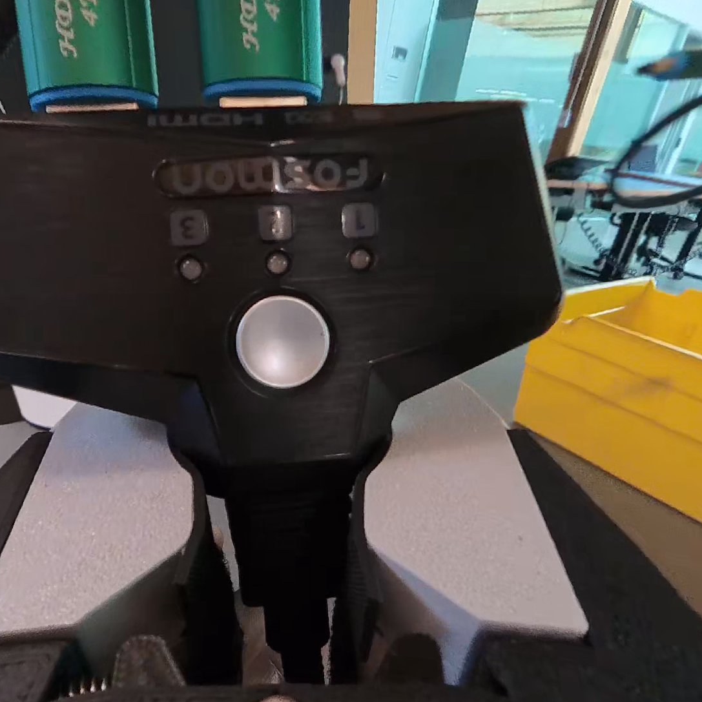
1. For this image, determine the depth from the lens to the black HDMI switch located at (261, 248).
~8 centimetres
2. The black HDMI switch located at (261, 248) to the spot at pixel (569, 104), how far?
~509 centimetres
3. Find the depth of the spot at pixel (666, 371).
~35 centimetres
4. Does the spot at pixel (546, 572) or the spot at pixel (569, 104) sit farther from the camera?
the spot at pixel (569, 104)
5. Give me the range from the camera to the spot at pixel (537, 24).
~541 centimetres
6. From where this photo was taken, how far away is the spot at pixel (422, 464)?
~9 centimetres
